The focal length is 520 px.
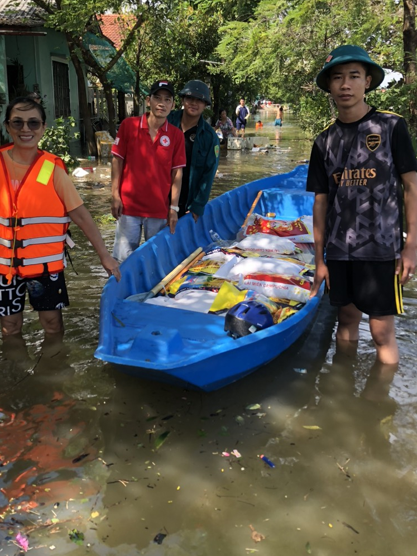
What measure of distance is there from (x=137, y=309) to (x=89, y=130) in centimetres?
1244

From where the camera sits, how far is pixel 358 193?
9.68 ft

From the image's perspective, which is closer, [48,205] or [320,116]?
[48,205]

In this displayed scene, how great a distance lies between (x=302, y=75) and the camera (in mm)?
15834

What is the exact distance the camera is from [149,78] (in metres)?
20.9

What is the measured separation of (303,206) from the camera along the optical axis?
6617mm

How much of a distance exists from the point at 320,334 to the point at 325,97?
40.3 ft

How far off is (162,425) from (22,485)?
31.7 inches

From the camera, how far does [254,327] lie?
3278mm

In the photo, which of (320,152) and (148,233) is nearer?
(320,152)

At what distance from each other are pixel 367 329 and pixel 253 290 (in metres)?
1.15

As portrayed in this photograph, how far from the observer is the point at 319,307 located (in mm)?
4699

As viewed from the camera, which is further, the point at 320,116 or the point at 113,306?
the point at 320,116

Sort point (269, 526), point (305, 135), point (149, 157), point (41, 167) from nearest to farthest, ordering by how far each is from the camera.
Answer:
point (269, 526) → point (41, 167) → point (149, 157) → point (305, 135)

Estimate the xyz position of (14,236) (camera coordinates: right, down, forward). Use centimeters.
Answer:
(-115, -25, 309)

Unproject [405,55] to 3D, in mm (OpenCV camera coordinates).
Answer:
(3060, -3456, 8015)

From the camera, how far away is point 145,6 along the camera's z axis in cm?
810

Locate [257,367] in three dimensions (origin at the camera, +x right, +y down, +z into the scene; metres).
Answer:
(0.31, 0.57, 3.36)

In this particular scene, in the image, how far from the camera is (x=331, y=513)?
2.40 metres

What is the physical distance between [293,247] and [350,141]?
2.04 metres

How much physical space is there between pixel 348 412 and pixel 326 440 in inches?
13.0

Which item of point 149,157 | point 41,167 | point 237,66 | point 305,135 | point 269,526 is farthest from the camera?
point 305,135

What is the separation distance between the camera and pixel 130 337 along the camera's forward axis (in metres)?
3.37
